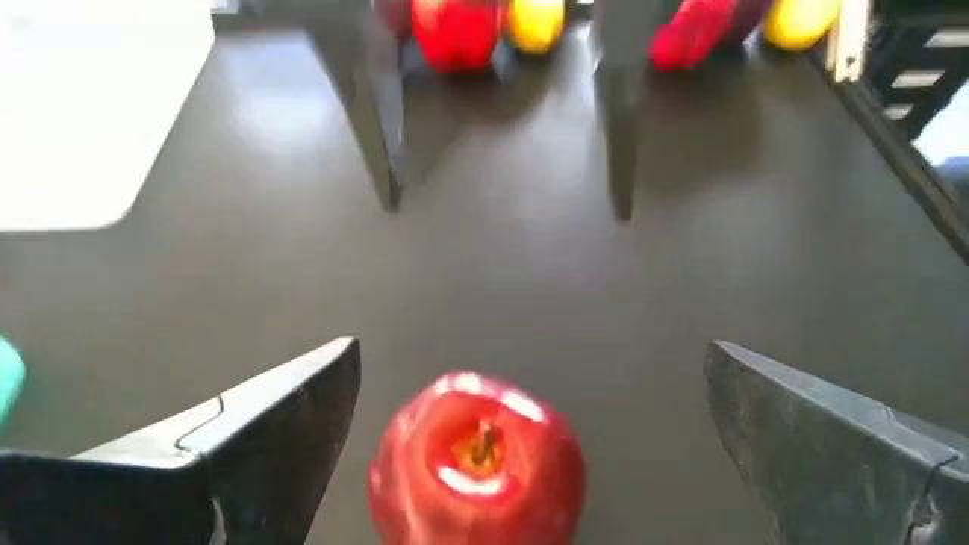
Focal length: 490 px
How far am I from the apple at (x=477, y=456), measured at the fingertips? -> It's 0.054 metres.
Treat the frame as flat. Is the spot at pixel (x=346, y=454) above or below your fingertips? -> The spot at pixel (x=346, y=454) appears below the fingertips in the frame.
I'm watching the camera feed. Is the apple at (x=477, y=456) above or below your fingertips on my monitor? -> The apple at (x=477, y=456) appears below the fingertips in the photo.
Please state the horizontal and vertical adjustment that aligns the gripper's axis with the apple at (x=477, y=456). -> Go 0.014 metres to the left and 0.046 metres down.
